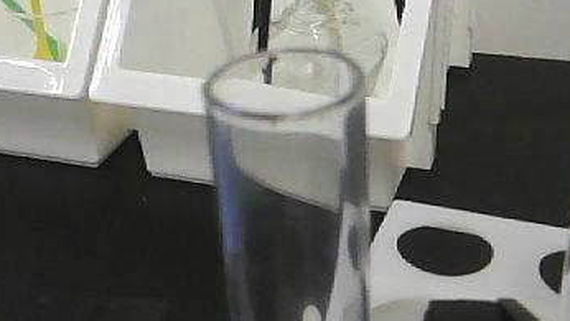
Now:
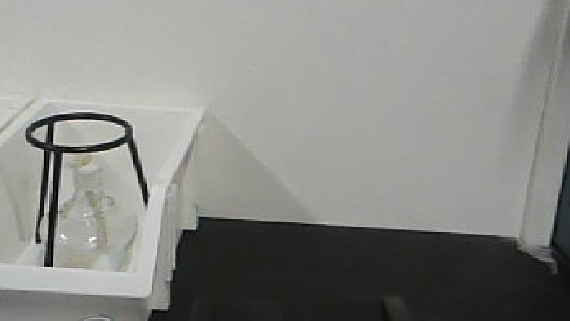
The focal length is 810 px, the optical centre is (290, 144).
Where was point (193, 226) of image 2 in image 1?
[465, 61]
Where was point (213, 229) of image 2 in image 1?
[494, 68]
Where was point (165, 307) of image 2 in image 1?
[427, 163]
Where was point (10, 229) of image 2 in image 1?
[214, 47]
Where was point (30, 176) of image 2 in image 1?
out of view
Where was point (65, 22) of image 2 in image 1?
out of view
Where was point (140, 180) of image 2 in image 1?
out of view
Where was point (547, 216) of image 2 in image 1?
out of view
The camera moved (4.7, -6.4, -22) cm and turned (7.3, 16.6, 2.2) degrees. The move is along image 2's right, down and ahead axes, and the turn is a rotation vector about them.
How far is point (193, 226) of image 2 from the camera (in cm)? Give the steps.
Same point in image 1: (465, 61)
Lens distortion: small
With the camera's turn undone = (465, 61) rotated by (-7.3, -16.6, -2.2) degrees = (226, 164)
Shift in y = 164 - 226 = -62 px
Pixels from centre = 164 - 144 = 20 px
Depth = (focal length * move down - pixels from centre * move ahead) / shift = (810 * (-6.4) - 20 * (-22)) / (-62) = (-5184 - (-440)) / (-62) = -4744 / (-62) = 76.5 cm
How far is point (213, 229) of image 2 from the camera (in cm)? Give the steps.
Same point in image 1: (494, 68)
Lens distortion: small
With the camera's turn undone = (494, 68) rotated by (-7.3, -16.6, -2.2) degrees = (254, 170)
Shift in y = 170 - 229 = -59 px
Pixels from centre = 170 - 144 = 26 px
Depth = (focal length * move down - pixels from centre * move ahead) / shift = (810 * (-6.4) - 26 * (-22)) / (-59) = (-5184 - (-572)) / (-59) = -4612 / (-59) = 78.2 cm
